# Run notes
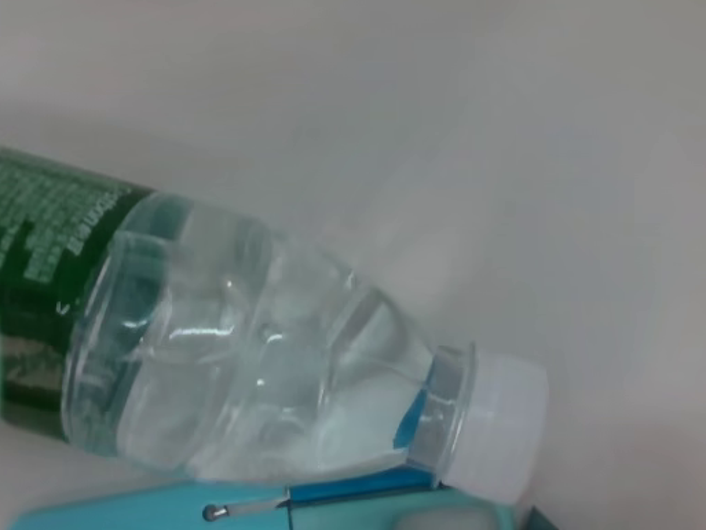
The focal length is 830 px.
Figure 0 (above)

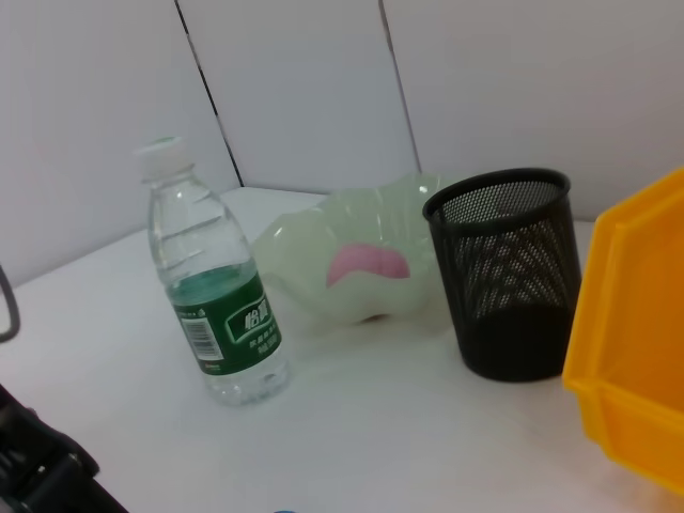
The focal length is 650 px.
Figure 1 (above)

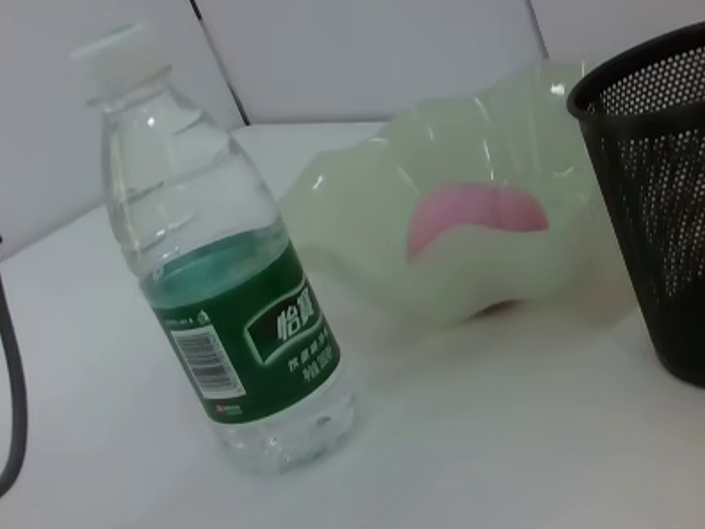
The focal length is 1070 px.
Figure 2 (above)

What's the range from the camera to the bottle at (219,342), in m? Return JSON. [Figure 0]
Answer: {"result_m": 0.170}
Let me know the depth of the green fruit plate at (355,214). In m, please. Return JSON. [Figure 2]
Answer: {"result_m": 0.567}
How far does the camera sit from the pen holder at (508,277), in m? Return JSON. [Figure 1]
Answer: {"result_m": 0.351}
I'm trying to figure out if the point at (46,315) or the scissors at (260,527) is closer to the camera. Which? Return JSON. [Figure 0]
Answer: {"result": "point at (46,315)"}
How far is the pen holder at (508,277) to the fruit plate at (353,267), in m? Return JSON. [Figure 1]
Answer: {"result_m": 0.150}
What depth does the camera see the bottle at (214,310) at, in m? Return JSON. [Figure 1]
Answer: {"result_m": 0.403}
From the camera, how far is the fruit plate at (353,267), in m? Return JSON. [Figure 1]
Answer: {"result_m": 0.477}
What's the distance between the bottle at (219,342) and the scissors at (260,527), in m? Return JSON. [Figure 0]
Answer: {"result_m": 0.058}
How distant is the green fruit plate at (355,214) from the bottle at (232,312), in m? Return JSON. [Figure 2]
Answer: {"result_m": 0.183}
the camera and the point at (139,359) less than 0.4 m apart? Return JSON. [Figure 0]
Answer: {"result": true}
